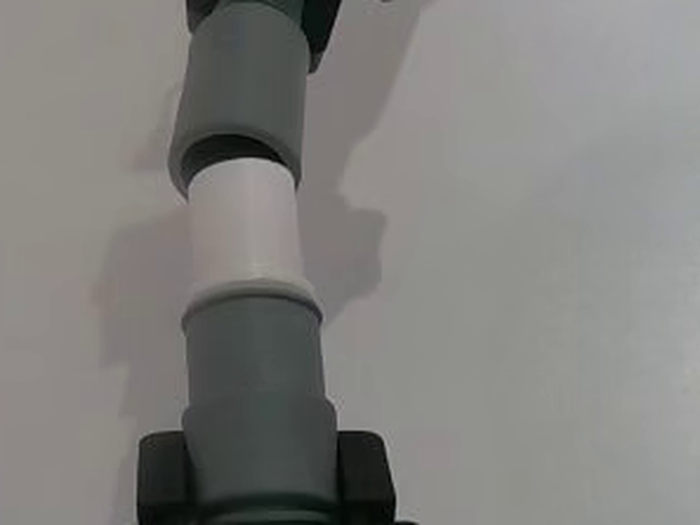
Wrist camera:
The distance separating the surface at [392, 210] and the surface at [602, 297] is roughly 0.081 m.
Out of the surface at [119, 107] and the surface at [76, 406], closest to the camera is the surface at [76, 406].
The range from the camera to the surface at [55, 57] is 0.431 m.
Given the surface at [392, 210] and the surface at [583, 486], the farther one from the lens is the surface at [392, 210].
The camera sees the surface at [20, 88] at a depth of 0.417 m.
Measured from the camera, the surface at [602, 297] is 0.323 m away.
